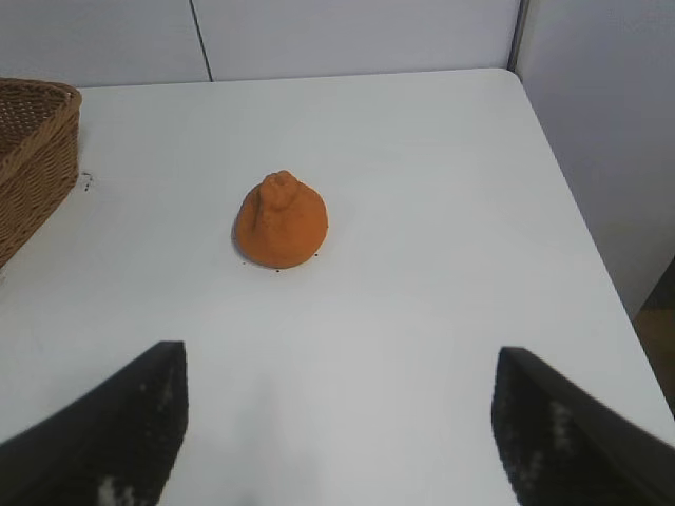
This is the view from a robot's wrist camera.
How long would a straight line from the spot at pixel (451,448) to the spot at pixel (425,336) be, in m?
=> About 0.088 m, straight-line.
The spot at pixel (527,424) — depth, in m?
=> 0.104 m.
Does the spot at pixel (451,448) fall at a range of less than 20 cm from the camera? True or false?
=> false
